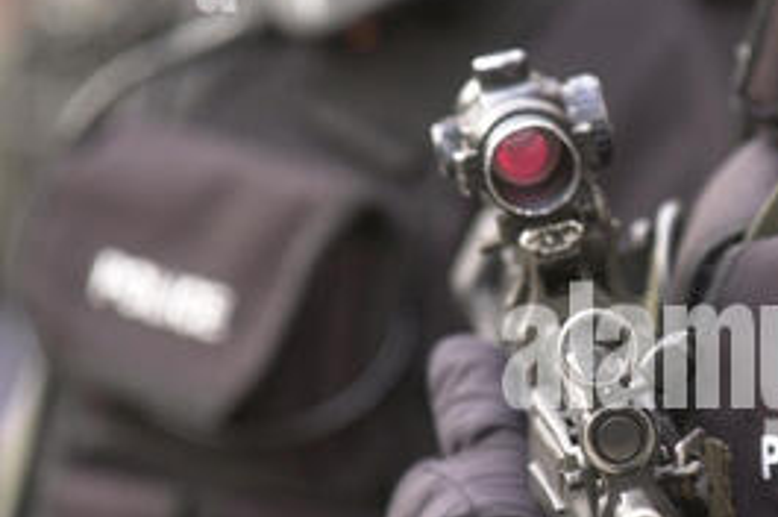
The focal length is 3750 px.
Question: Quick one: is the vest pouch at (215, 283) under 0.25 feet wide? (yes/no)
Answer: No.

